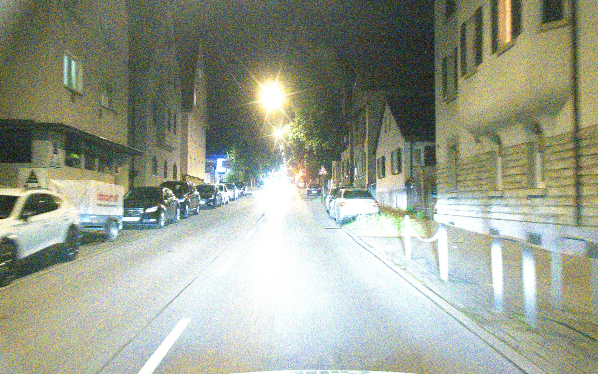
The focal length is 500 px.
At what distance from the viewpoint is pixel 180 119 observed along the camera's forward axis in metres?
39.6

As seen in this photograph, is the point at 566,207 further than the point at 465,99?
No

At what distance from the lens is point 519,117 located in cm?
1306

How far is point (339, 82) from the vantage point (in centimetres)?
4128

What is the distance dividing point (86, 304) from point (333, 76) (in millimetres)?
35471

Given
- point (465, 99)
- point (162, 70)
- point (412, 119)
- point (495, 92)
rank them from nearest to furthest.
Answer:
point (495, 92) < point (465, 99) < point (412, 119) < point (162, 70)

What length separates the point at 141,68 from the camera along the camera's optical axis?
1191 inches

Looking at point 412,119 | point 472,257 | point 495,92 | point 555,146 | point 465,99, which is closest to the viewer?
point 472,257

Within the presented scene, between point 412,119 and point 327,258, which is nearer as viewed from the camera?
point 327,258

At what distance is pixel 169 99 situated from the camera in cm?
3405

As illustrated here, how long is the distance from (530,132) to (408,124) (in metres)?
14.9

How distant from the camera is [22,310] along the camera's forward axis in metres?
6.59

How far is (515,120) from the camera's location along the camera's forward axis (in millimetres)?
13347

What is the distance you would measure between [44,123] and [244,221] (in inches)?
333

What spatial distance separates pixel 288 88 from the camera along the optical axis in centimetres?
4226

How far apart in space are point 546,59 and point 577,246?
4018 mm

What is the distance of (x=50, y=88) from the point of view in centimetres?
1819

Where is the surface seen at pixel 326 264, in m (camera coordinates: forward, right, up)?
(10.24, 0.46, -1.55)

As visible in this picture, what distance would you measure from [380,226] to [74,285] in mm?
10154

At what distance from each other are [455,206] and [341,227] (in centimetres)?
438

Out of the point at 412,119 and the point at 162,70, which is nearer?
the point at 412,119

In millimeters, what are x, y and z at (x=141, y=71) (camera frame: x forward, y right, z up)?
(30266, -9766, 6424)

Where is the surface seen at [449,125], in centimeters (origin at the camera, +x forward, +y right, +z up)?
(1975, 571, 218)
